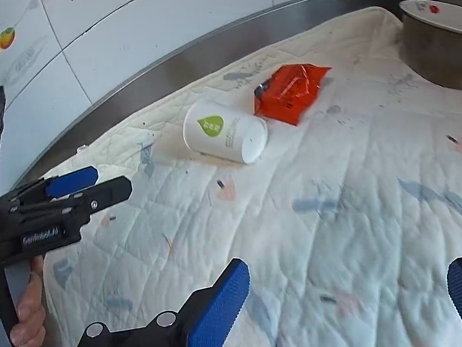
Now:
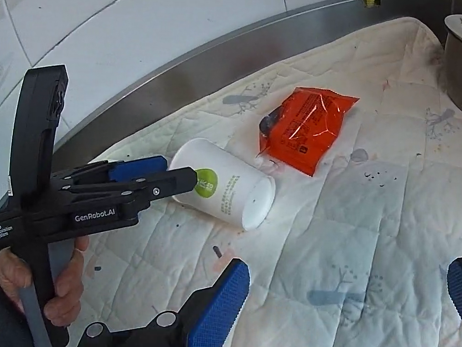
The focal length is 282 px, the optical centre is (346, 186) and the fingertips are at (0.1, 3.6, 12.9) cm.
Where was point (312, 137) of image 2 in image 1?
[296, 97]
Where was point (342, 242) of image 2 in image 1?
[319, 166]
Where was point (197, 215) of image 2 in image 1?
[204, 160]
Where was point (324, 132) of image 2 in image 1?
[305, 94]
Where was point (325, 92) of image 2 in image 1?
[306, 65]
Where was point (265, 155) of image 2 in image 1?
[259, 115]
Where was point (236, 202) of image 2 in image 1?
[237, 137]
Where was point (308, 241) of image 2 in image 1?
[293, 168]
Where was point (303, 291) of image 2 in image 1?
[288, 202]
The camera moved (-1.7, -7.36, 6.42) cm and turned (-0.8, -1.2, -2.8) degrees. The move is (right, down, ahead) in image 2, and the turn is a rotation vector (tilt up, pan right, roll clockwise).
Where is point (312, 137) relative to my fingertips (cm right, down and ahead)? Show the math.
In image 1: (296, 97)
Lens distortion: too large to triangulate
Depth by eye ≈ 28.7 cm
Right of the camera = (x − centre x) × depth / focal length = (312 − 346) × 28.7 / 282 = -3.5 cm
Down from the camera = (y − centre y) × depth / focal length = (137 − 186) × 28.7 / 282 = -5.0 cm
Offset = (right, down, depth) − fingertips = (-3.5, -5.0, 28.7) − (0.1, 3.6, 12.9) = (-3.6, -8.6, 15.8) cm
Between the fingers? no
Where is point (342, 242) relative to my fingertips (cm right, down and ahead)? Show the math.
In image 1: (319, 166)
Lens distortion: small
Corrected for the turn = (319, 166) rotated by (0.8, 1.2, 2.8) degrees = (326, 161)
Disparity in y = 161 − 242 = -81 px
Pixels from centre = 161 − 186 = -25 px
Depth = (focal length × move down − pixels from centre × move ahead) / disparity = (282 × (-7.36) − (-25) × 6.42) / (-81) = (-2075.52 − (-160.5)) / (-81) = -1915.02 / (-81) = 23.6 cm
Right of the camera = (x − centre x) × depth / focal length = (342 − 346) × 23.6 / 282 = -0.3 cm
Down from the camera = (y − centre y) × depth / focal length = (242 − 186) × 23.6 / 282 = 4.7 cm
Offset = (right, down, depth) − fingertips = (-0.3, 4.7, 23.6) − (0.1, 3.6, 12.9) = (-0.4, 1.1, 10.7) cm
Between the fingers? no
